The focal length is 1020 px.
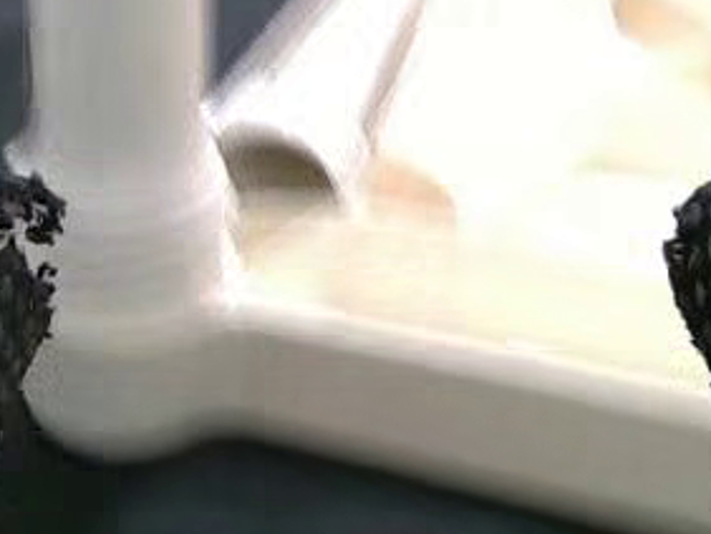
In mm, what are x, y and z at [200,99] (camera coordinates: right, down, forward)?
(-33, -36, 216)

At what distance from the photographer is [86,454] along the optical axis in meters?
0.255

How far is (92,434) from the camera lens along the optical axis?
25.0cm

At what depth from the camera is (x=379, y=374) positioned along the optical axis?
25.6cm

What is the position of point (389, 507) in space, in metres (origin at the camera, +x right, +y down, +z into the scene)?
(0.008, 0.057, 0.254)

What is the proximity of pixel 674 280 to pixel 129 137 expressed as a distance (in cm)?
13.4

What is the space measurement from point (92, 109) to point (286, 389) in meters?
0.092

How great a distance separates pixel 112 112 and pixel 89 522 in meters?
0.100

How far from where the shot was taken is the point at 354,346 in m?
0.255

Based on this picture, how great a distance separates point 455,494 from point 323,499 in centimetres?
3.2

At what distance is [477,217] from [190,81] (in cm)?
12.6

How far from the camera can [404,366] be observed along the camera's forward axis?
254 millimetres

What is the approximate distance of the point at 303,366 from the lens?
25.8cm

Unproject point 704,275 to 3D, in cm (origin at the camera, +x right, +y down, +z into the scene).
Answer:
(3.2, 0.1, 9.8)

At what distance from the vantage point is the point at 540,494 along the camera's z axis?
0.258 meters

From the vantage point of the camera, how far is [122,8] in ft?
0.629

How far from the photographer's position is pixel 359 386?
258 mm

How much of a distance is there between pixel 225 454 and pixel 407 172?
4.01 inches
